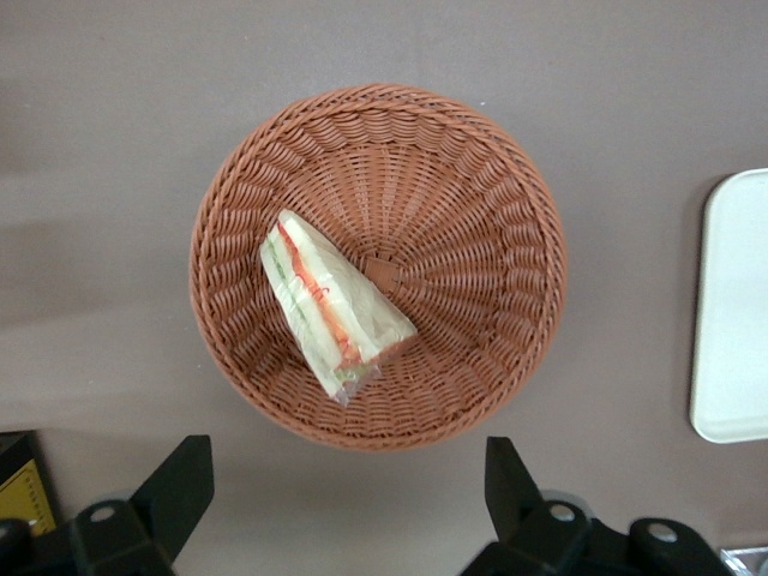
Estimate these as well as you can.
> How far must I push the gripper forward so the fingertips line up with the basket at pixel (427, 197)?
24.0 cm
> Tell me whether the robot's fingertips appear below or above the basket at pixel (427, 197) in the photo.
below
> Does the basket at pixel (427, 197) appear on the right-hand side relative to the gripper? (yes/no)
yes
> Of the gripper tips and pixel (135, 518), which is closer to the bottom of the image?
pixel (135, 518)
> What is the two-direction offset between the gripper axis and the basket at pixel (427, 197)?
4.7 cm to the right, 9.4 cm up
